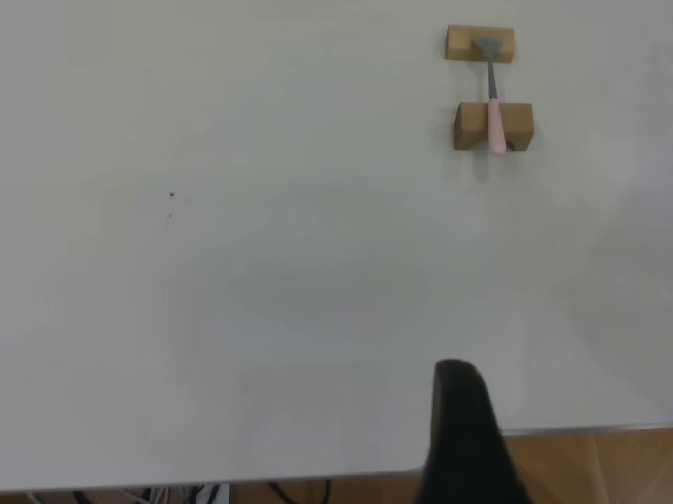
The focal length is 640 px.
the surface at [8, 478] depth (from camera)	0.441 m.
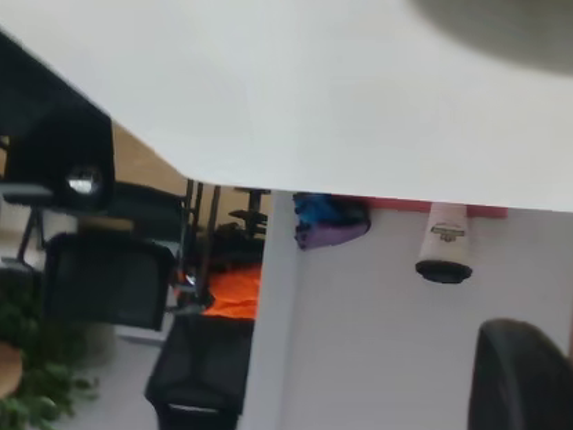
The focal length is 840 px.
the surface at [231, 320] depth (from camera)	3.467 m.
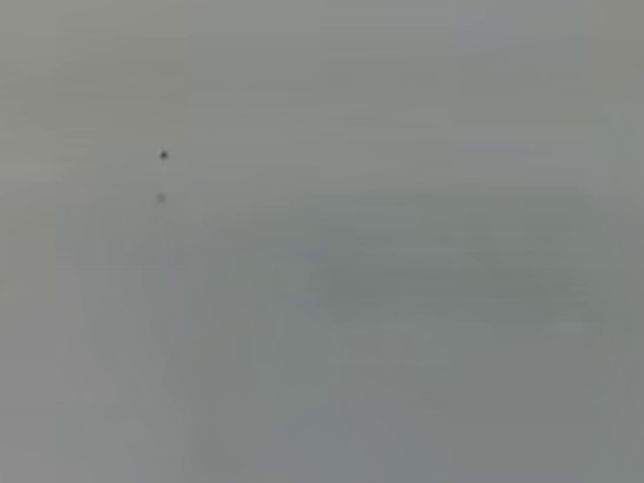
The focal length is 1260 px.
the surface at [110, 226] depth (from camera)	0.536 m.
